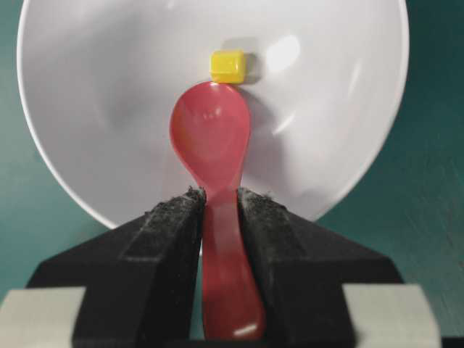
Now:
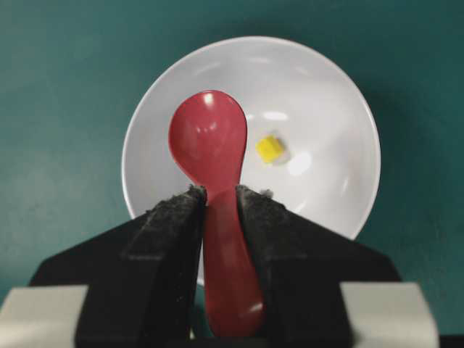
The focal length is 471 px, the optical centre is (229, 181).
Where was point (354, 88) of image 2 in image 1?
out of view
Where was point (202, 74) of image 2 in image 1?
out of view
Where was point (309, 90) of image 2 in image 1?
out of view
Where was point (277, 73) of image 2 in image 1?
out of view
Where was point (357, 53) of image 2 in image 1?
out of view
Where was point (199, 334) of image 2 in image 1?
hidden
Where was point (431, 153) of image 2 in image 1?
out of view
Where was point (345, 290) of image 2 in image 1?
on the gripper
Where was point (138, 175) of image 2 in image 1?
[49, 88]
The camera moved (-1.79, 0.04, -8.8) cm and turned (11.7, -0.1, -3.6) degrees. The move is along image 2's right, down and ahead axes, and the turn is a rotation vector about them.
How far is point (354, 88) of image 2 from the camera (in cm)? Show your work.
Match in image 1: out of view, so can't triangulate
Depth by eye ≈ 25.9 cm
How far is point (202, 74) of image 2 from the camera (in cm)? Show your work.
Match in image 1: out of view, so can't triangulate
Depth by eye ≈ 29.7 cm
